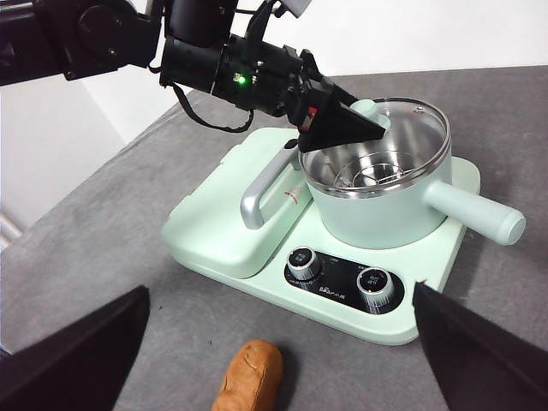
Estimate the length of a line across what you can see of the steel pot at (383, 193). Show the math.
Physical size ≈ 15.7 cm
Edges: (409, 99), (414, 241)
Apparent size = sqrt((414 - 409)^2 + (241 - 99)^2) = 142 px
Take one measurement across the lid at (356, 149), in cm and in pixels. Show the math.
Physical size ≈ 15.2 cm
Edges: (301, 154), (449, 141)
Apparent size = sqrt((449 - 301)^2 + (154 - 141)^2) = 149 px
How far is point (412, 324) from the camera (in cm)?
35.0
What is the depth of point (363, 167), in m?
0.446
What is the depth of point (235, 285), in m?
0.477
